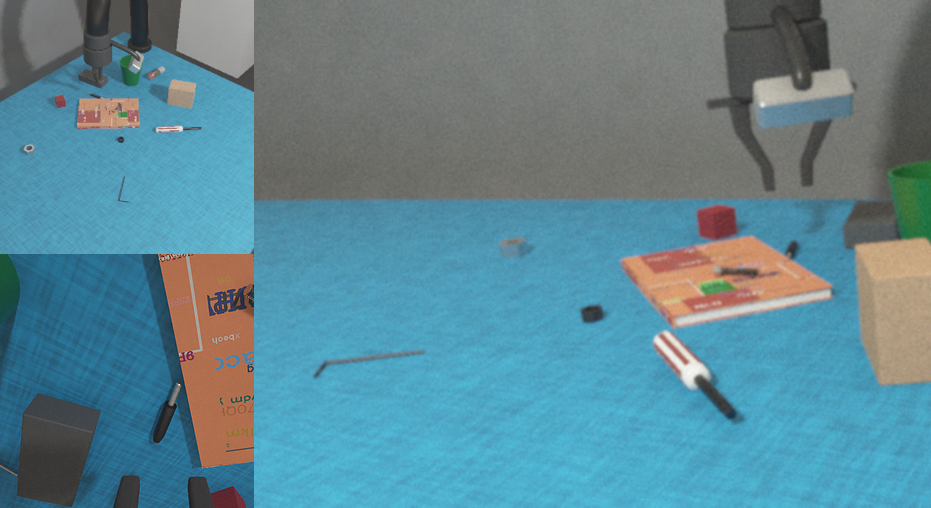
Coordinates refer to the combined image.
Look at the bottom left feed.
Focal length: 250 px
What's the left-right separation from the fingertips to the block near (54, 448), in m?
0.071 metres to the left, roughly.
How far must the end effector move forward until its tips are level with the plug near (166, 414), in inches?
Approx. 2.1 inches.
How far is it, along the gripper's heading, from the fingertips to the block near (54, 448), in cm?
4.0 centimetres from the fingertips.
